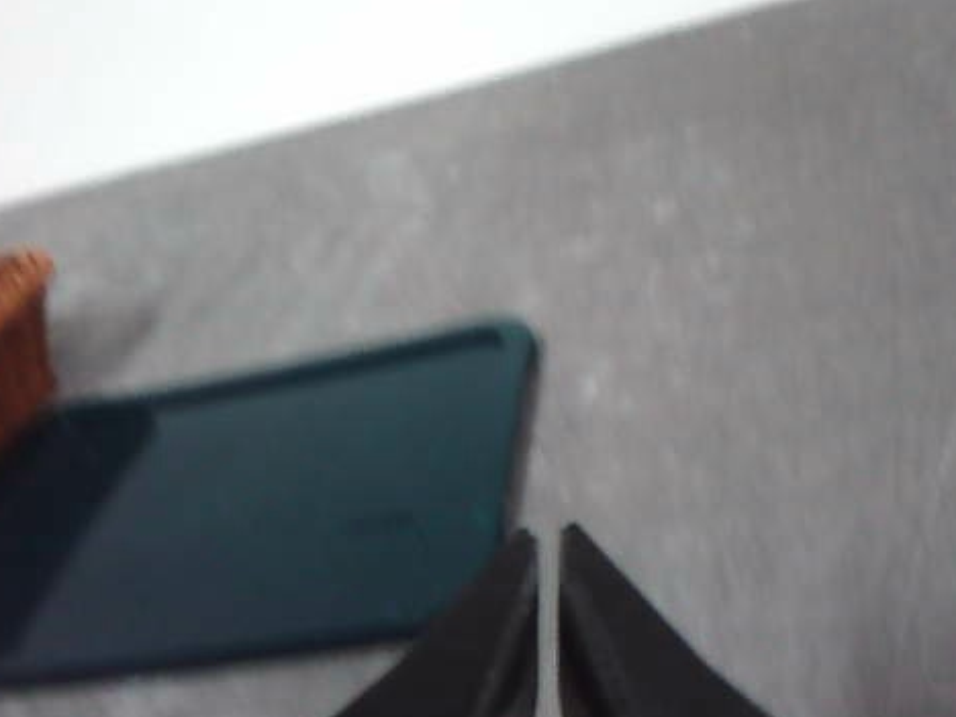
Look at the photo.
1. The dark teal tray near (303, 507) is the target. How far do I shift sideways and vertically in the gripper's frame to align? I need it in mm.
Left 91 millimetres, then down 114 millimetres
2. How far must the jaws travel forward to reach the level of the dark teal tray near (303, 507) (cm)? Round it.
20 centimetres
